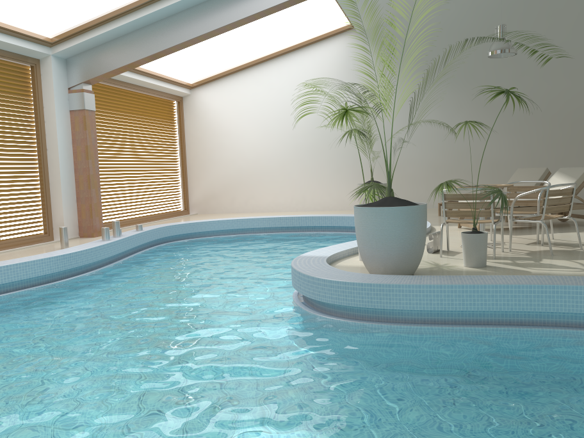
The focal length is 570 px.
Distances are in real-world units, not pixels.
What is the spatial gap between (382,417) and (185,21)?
7.75m

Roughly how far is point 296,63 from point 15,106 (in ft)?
22.1

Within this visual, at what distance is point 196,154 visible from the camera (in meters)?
14.5

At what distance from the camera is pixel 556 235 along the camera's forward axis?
7398mm

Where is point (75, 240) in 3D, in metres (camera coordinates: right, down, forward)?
(-3.61, 0.36, 9.48)

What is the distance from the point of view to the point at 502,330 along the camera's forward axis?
4.22 m

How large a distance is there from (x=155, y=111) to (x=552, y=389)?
11996 mm

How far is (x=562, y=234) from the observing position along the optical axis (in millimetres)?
7503

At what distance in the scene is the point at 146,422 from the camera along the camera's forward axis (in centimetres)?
289

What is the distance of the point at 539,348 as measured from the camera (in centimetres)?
377

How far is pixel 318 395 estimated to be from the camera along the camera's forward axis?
314 centimetres

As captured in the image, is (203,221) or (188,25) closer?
(188,25)

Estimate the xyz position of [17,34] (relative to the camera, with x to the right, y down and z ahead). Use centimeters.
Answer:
(-408, -275, 843)

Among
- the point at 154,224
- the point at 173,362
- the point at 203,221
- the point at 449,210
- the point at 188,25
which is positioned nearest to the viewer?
the point at 173,362

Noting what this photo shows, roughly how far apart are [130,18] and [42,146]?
2556 millimetres

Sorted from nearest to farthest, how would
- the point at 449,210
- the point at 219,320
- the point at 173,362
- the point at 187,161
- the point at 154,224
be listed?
1. the point at 173,362
2. the point at 219,320
3. the point at 449,210
4. the point at 154,224
5. the point at 187,161

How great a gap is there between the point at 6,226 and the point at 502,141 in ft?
33.0

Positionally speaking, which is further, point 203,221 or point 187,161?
point 187,161

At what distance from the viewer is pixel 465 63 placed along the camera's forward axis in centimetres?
1269

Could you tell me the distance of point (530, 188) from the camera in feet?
23.5

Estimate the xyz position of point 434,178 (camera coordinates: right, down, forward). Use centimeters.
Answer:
(328, -92, 1309)

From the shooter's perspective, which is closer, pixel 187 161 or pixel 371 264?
pixel 371 264

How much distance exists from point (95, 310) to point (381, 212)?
286cm
